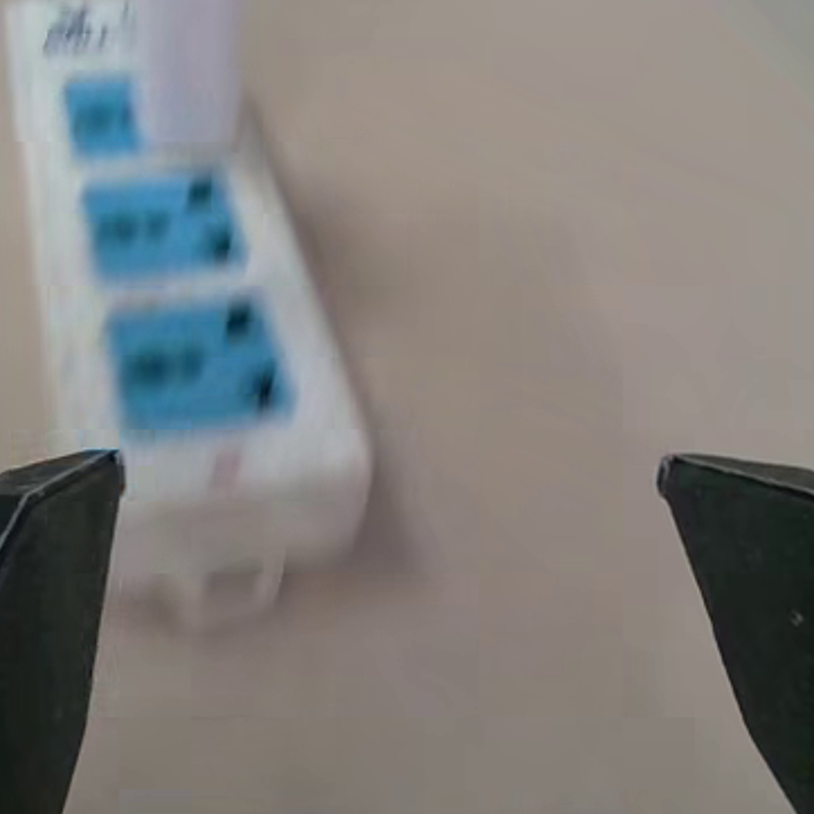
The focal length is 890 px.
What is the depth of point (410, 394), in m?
0.23
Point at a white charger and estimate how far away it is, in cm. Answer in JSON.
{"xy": [178, 7], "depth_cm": 19.7}
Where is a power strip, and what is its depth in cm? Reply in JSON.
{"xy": [187, 315], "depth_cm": 19.2}
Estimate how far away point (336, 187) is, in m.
0.27
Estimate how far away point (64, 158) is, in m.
0.22
